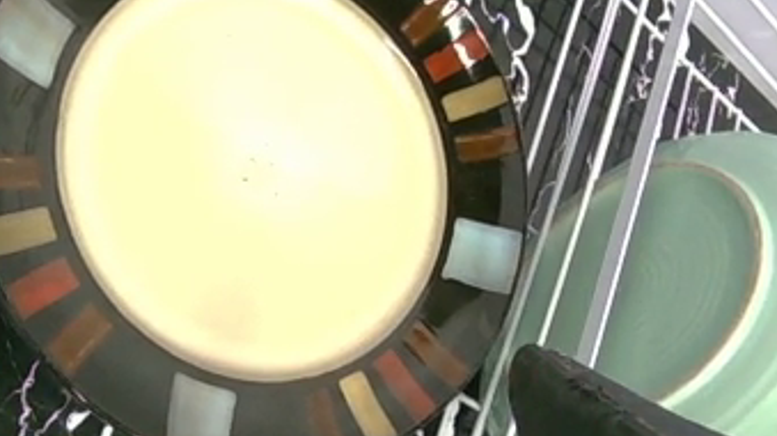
how far do I still have to push forward to be even with the dark plate located at (322, 421)
Report lengths in cm. 7.8 cm in the pointing direction.
I need the approach-axis distance from the fingertips to the pale green plate located at (755, 304). Report lengths in cm. Around 13.9 cm to go.
To get my fingers lined up with the pale green plate located at (755, 304), which way and how far do I move sideways (cm)? For the pale green plate located at (755, 304): 20.3 cm right.
Is the dark plate located at (322, 421) located at the right of the gripper, in this picture? Reply YES or NO. YES
